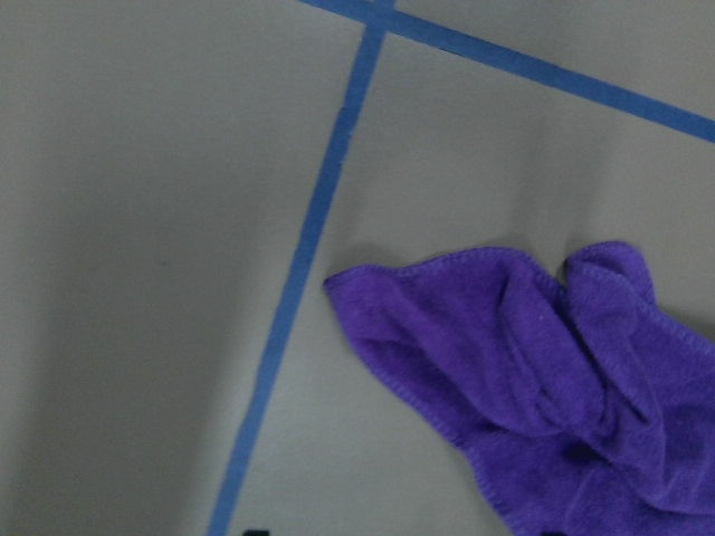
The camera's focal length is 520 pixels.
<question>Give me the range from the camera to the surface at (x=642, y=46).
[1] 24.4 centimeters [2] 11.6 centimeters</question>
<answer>1</answer>
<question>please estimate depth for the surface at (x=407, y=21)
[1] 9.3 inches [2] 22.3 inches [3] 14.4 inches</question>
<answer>1</answer>
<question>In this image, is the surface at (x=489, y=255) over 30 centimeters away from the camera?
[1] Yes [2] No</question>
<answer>2</answer>
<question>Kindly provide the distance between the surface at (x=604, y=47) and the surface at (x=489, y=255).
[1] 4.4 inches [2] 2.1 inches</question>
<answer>1</answer>
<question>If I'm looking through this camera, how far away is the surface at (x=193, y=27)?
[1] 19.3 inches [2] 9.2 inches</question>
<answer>2</answer>
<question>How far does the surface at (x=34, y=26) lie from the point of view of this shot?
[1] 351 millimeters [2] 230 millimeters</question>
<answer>2</answer>
